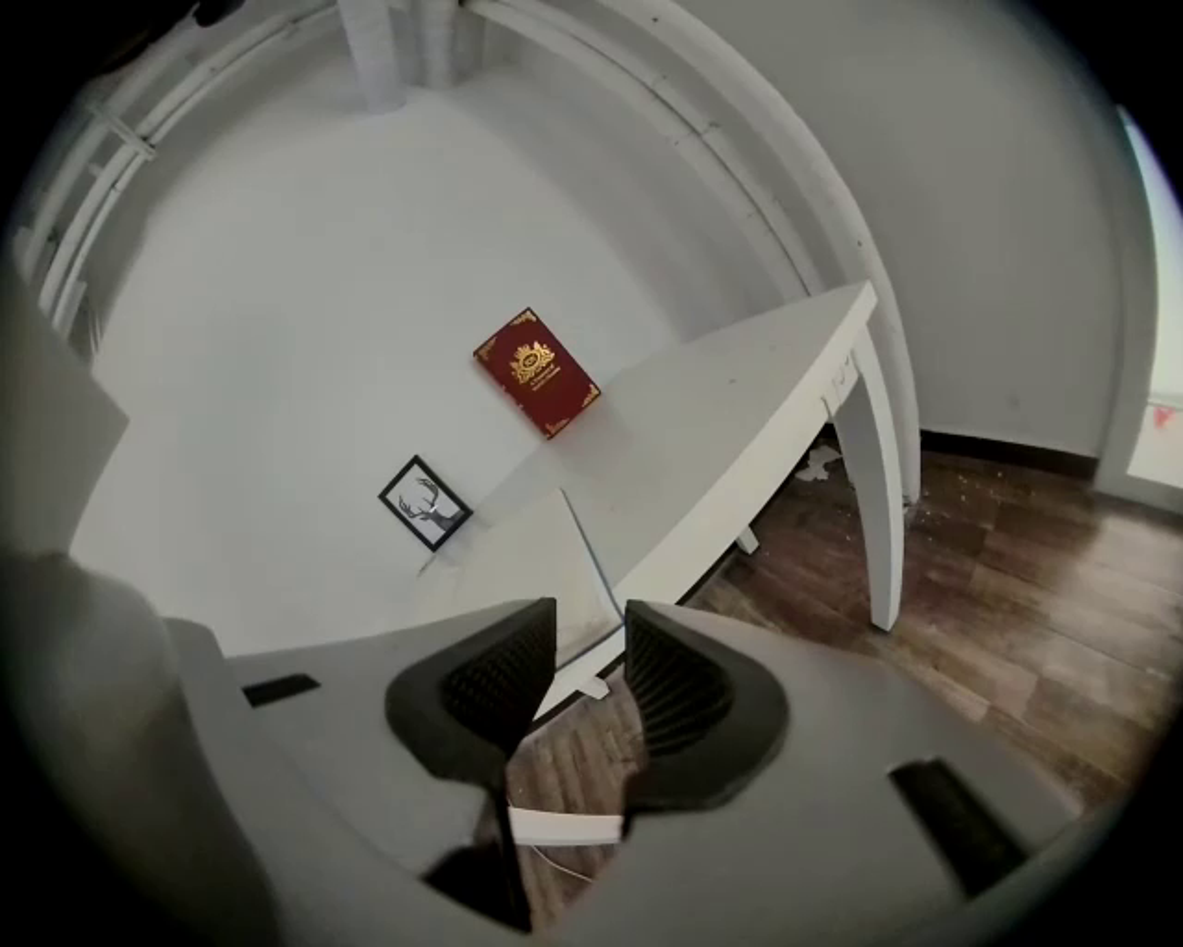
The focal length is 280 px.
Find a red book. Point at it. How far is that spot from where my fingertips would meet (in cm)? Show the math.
Where the fingertips would meet: at (574, 601), depth ≈ 10.7 cm
Red book: at (524, 356), depth ≈ 60.8 cm
Forward = object depth - fingertip depth = 60.8 - 10.7 = 50.1 cm
Right of the fingertips ≈ -14.8 cm
Down from the fingertips ≈ -31.6 cm
Total distance = sqrt(forward^2 + right^2 + down^2) = sqrt(50.1^2 + (-14.8)^2 + (-31.6)^2) = 61.1 cm
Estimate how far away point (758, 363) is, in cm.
21.0
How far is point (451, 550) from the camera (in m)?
0.506
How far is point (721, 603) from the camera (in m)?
0.801
